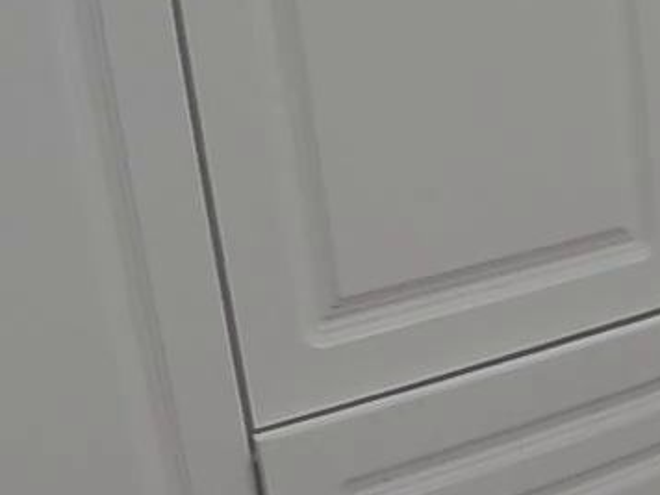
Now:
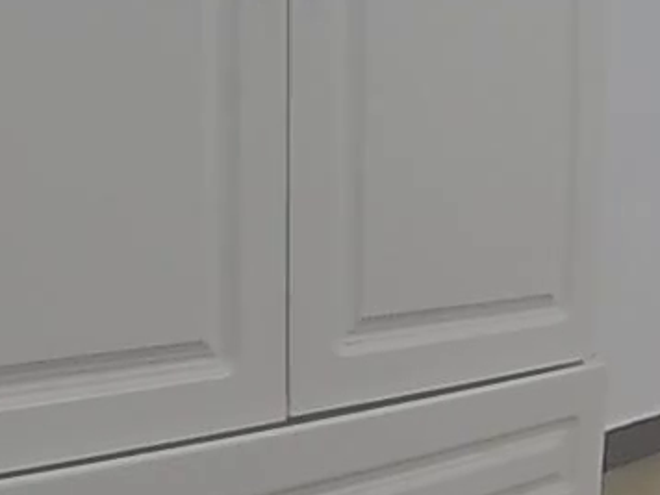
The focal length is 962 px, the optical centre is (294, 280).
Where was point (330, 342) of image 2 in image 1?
out of view
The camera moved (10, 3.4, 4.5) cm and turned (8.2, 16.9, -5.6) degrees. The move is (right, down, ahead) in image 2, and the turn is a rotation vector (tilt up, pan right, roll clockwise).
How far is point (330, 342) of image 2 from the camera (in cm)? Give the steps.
Same point in image 1: out of view, so can't triangulate
Depth by eye ≈ 79.1 cm
